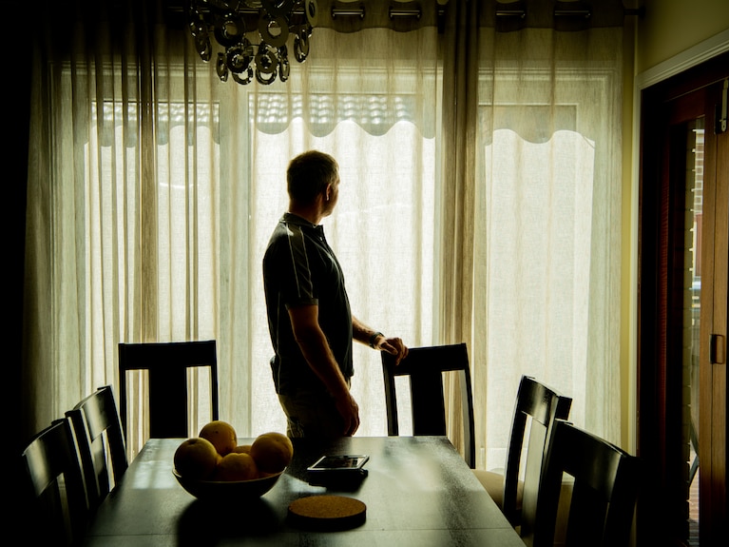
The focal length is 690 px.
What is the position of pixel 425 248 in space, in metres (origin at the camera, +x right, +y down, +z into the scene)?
(0.29, -0.12, 3.24)

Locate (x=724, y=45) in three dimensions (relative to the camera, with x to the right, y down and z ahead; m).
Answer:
(1.33, -0.84, 2.53)

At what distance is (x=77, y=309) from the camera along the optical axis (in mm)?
3116

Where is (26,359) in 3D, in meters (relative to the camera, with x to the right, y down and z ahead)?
(-1.50, 0.38, 3.06)

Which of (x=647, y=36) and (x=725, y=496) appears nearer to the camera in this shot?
(x=725, y=496)

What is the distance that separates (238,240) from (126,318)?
0.61 metres

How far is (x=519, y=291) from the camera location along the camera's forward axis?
3227 millimetres

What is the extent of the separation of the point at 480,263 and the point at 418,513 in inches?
71.2

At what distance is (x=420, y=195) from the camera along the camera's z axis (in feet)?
10.5

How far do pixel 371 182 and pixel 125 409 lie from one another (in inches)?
58.0

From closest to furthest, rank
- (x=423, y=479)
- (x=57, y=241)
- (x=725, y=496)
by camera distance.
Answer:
(x=423, y=479) → (x=725, y=496) → (x=57, y=241)

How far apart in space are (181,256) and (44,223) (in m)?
0.62

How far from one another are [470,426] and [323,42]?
1.85m

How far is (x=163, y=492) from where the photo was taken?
1.68 m

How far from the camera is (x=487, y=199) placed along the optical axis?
3213 millimetres

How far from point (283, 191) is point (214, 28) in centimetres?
152

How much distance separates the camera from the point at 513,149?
321 centimetres

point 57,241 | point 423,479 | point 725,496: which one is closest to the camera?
point 423,479

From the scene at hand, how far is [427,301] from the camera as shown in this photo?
3242 millimetres

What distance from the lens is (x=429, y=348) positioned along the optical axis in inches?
101

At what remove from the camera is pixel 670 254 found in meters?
3.08

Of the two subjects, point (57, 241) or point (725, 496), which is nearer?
point (725, 496)

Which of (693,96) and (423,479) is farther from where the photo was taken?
(693,96)
